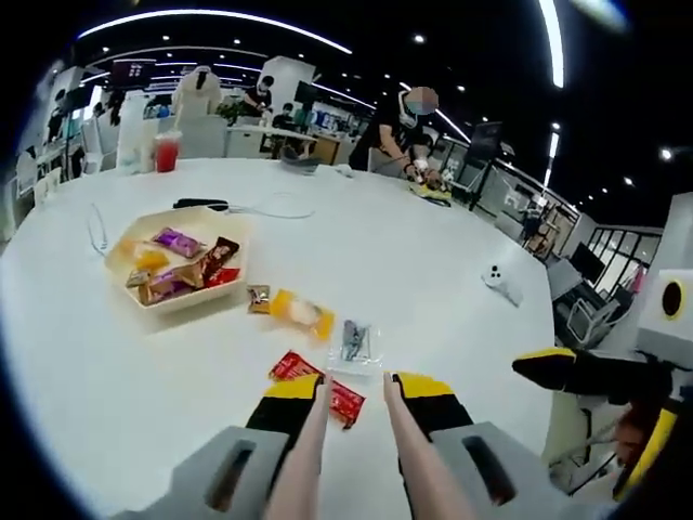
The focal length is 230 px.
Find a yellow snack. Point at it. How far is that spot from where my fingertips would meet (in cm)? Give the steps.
Where the fingertips would meet: at (349, 356), depth ~ 12.4 cm
Yellow snack: at (287, 308), depth ~ 22.6 cm
Ahead = object depth - fingertip depth = 22.6 - 12.4 = 10.2 cm
Right of the fingertips ~ -6.5 cm
Down from the fingertips ~ -1.0 cm
Straight-line distance = sqrt(ahead**2 + right**2 + down**2) = sqrt(10.2**2 + (-6.5)**2 + (-1.0)**2) = 12.1 cm
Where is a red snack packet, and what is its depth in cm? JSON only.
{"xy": [344, 403], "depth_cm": 16.7}
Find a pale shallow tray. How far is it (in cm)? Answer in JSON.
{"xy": [200, 222], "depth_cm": 29.9}
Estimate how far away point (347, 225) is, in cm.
50.3
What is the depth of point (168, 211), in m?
0.258
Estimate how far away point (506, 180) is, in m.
4.498
